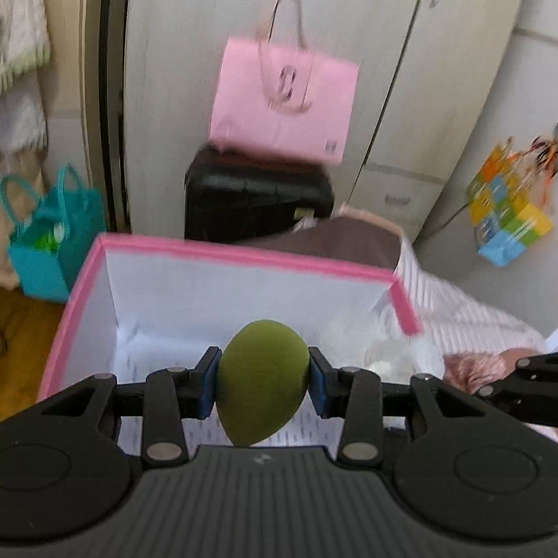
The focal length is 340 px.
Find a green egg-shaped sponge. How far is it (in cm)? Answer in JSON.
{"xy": [262, 371], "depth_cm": 11.8}
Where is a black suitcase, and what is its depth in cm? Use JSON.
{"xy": [240, 197], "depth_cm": 74.0}
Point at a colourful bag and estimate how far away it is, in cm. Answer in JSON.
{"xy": [282, 101], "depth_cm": 67.4}
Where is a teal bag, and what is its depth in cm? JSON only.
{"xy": [50, 272], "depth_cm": 70.9}
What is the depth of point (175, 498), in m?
0.047
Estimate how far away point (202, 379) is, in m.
0.109
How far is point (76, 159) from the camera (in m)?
0.939
